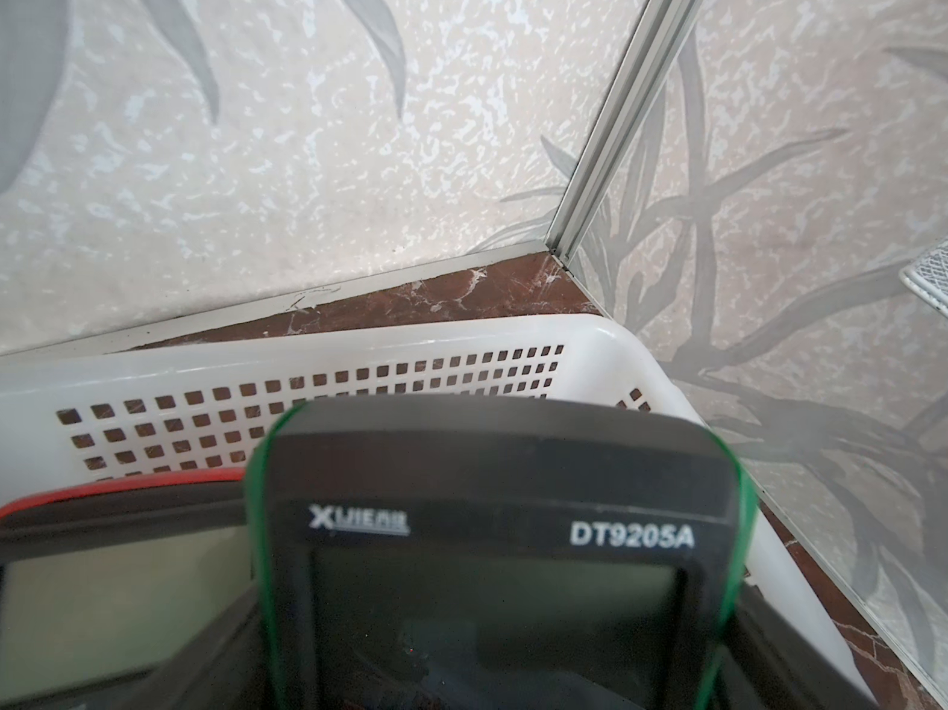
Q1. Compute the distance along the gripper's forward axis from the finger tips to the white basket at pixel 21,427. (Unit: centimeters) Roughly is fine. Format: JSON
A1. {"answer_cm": 6}

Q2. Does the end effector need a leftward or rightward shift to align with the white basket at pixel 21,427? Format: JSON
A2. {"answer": "left"}

